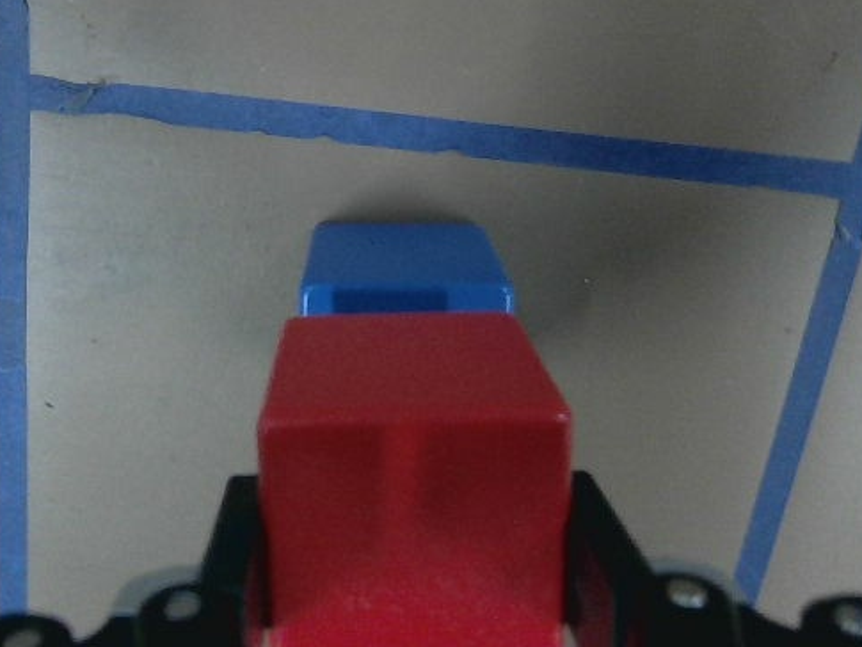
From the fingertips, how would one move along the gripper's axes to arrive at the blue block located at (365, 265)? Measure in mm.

It needs 8 millimeters left, 43 millimeters up and 43 millimeters forward.

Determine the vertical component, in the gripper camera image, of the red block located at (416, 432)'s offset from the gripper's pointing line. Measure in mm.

Move 27 millimeters up.

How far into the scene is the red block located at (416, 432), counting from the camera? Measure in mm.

Around 133 millimeters.

